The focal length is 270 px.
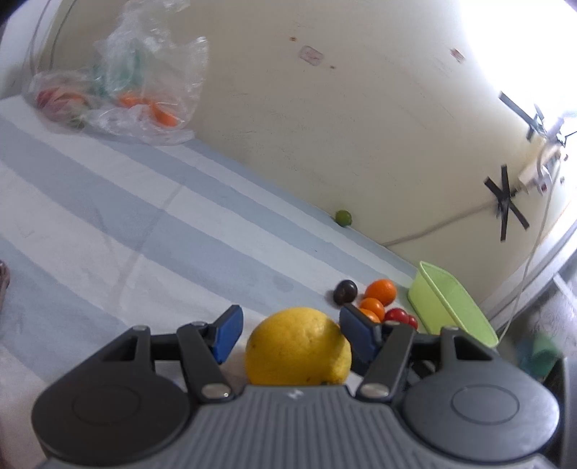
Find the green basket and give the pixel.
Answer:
[451, 307]

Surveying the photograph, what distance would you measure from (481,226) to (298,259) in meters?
0.476

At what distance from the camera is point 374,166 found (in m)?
0.442

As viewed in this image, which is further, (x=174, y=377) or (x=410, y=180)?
(x=410, y=180)

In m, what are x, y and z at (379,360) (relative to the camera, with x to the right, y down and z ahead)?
(0.025, 0.033, 0.072)

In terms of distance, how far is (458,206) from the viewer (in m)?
0.481

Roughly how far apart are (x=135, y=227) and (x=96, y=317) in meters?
0.090

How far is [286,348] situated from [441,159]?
465 millimetres

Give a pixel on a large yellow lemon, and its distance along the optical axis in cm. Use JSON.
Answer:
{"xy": [299, 346], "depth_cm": 12.0}

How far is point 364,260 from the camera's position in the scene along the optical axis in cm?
40.5

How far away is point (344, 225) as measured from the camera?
1.570ft

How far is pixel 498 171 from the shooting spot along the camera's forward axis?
1.405ft

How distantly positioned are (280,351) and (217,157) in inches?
13.70

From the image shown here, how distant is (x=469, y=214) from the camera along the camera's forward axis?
0.488 meters

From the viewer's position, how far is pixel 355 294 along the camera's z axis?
27.2 centimetres

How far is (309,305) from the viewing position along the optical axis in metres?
0.247

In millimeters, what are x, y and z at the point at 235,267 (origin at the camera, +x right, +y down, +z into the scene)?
(-51, 17, 229)

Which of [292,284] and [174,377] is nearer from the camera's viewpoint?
[174,377]

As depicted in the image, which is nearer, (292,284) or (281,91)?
(292,284)

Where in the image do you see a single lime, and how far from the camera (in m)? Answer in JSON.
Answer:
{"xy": [343, 217], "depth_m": 0.474}
